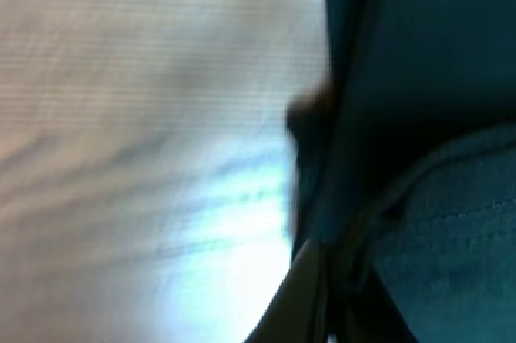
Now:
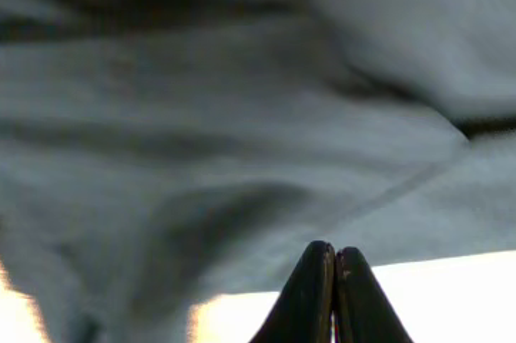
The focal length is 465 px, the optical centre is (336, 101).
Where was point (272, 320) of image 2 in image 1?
on the gripper
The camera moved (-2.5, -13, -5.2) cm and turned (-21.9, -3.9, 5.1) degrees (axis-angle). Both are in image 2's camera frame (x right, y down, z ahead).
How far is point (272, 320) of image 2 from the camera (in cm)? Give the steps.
Match in image 1: it moves with the camera, so can't triangulate
Depth by eye ≈ 6.2 cm
